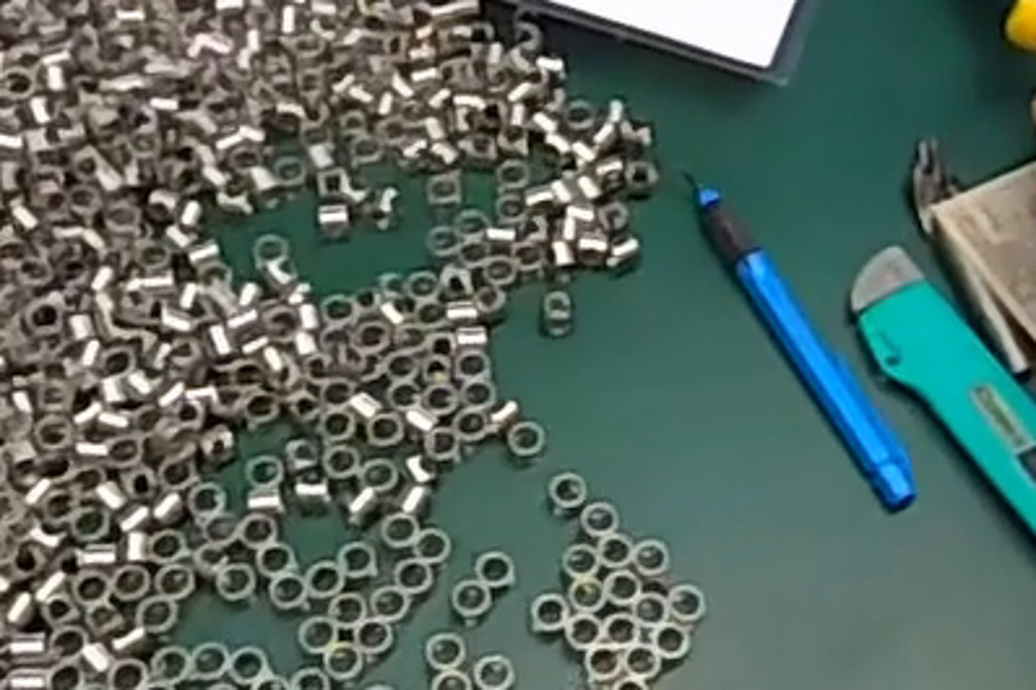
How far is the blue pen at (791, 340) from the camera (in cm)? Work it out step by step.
Edges: (687, 174), (908, 507)
Actual span across the line of sight ≈ 11.8 cm
Span in pixels = sqrt((908 - 687)^2 + (507 - 174)^2) = 400 px
Focal length ≈ 1560 px
Depth = focal length * actual span / span in pixels = 1560 * 11.8 / 400 = 46.0 cm
